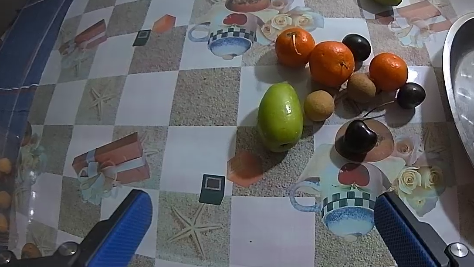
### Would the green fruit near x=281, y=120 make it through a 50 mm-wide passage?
yes

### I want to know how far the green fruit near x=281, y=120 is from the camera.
19.8 cm, roughly.

